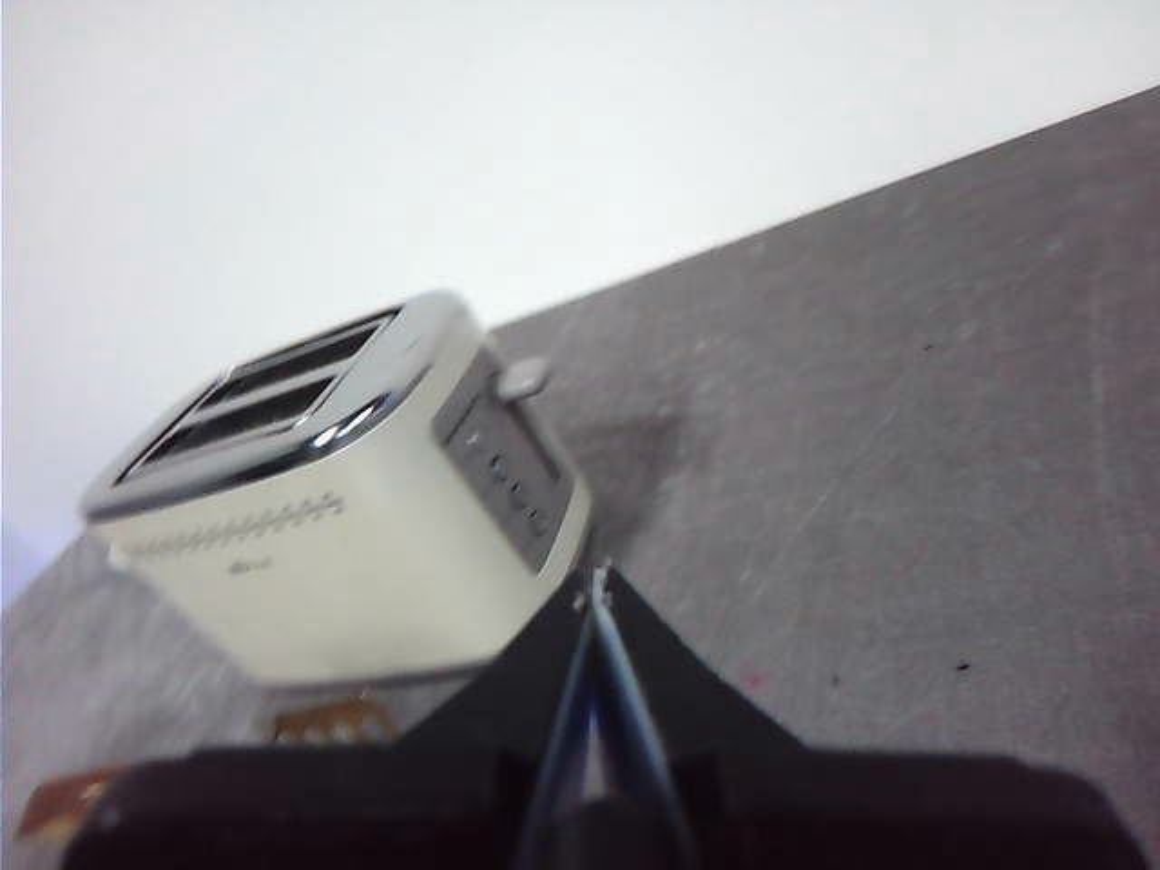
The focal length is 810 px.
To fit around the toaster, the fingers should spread 25 centimetres.
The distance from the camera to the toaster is 39 centimetres.
